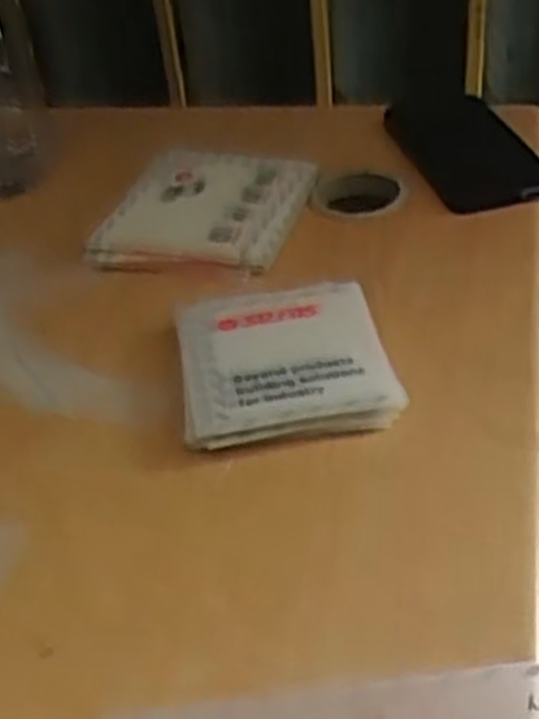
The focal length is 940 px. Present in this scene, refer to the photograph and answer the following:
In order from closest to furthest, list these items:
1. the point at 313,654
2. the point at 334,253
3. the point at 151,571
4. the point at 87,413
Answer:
the point at 313,654 → the point at 151,571 → the point at 87,413 → the point at 334,253

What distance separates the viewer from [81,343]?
1.763ft

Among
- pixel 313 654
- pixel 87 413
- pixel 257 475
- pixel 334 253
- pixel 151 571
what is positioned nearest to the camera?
pixel 313 654

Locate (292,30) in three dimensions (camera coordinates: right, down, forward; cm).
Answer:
(2.5, -32.8, 98.7)

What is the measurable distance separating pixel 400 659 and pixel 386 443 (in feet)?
0.390

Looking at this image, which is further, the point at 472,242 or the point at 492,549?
the point at 472,242

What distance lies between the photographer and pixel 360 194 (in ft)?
2.169

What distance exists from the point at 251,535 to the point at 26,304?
232mm

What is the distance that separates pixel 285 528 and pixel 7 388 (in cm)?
18.5

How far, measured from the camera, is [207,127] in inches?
29.58

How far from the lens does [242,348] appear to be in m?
0.487

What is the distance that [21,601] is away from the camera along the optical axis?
1.268 ft

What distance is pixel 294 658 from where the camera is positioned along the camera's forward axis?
35.3cm

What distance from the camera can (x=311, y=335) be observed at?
0.492 meters

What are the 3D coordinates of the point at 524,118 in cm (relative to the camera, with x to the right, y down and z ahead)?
(19.4, -18.1, 72.7)

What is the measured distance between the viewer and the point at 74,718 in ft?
1.118

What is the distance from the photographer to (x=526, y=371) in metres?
0.484

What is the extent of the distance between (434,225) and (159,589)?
0.317 m

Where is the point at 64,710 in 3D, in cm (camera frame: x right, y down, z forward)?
(-7.7, 13.2, 34.4)

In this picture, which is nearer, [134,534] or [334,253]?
[134,534]

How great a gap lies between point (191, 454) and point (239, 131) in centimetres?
38.1

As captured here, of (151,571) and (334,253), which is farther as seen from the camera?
(334,253)

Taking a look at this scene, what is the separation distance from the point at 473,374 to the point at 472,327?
43mm
